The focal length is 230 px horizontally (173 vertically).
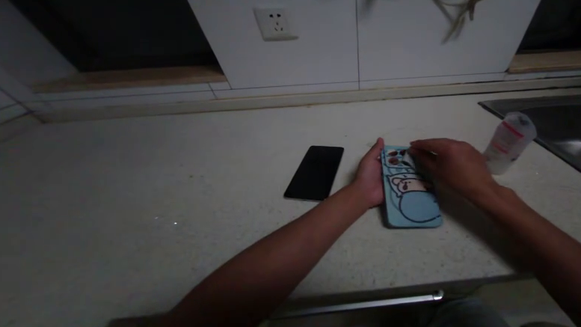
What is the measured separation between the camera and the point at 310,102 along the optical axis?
0.672 meters

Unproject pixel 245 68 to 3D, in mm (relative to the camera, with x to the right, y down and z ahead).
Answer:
(-122, -333, 622)

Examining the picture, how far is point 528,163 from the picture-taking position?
0.345m

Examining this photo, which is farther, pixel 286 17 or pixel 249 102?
pixel 249 102

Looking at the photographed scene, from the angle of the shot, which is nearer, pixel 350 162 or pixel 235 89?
pixel 350 162

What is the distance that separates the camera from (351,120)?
1.842ft

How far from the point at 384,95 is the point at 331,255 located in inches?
22.44

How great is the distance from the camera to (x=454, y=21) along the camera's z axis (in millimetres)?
422

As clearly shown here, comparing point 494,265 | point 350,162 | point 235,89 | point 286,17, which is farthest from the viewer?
point 235,89

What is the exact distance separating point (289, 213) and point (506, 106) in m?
0.676

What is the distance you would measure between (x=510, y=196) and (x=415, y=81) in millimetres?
522

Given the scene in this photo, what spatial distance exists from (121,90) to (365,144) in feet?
2.484

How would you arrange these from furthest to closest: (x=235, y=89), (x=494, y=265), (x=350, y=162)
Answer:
1. (x=235, y=89)
2. (x=350, y=162)
3. (x=494, y=265)

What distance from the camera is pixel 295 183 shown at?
42.8 cm

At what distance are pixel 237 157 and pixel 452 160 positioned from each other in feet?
1.347

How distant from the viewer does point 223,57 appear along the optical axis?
602 mm

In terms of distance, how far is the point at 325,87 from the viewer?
63.8 centimetres

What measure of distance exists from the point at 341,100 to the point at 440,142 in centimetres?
43.6

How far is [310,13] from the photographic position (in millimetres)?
480

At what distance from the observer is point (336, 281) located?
29.6cm

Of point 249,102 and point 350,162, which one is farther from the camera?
point 249,102

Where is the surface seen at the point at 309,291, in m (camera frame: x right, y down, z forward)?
(0.025, 0.185, 0.296)

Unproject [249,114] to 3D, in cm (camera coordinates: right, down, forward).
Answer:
(-11.6, -18.8, 70.3)
